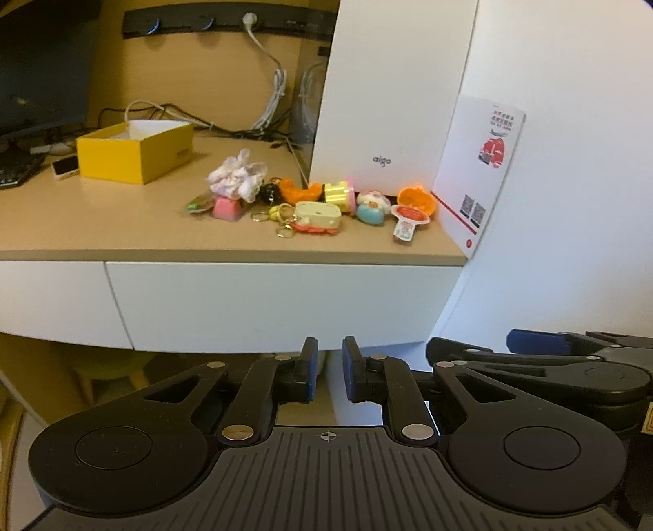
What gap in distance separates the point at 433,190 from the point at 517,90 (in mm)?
228

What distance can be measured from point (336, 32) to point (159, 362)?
1.142 meters

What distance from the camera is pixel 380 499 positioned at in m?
0.042

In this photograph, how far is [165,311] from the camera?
1.124 ft

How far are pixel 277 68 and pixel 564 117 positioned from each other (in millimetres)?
655

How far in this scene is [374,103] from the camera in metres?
0.382

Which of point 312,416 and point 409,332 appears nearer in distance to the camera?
point 409,332

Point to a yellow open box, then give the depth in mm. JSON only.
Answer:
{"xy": [137, 153], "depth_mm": 390}

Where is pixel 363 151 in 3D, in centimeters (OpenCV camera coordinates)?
(4.9, -17.4, 42.3)

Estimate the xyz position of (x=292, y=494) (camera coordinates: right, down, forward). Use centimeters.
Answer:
(-0.6, 3.9, 4.3)

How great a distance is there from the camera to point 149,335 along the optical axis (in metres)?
0.363

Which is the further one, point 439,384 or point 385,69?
point 385,69

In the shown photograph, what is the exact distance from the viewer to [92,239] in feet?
0.937

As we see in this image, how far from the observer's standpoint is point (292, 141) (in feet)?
2.073

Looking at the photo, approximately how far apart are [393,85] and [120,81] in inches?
28.64

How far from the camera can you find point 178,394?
0.076m

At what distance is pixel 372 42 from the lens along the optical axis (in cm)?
32.6

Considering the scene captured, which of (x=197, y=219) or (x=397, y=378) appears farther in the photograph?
(x=197, y=219)
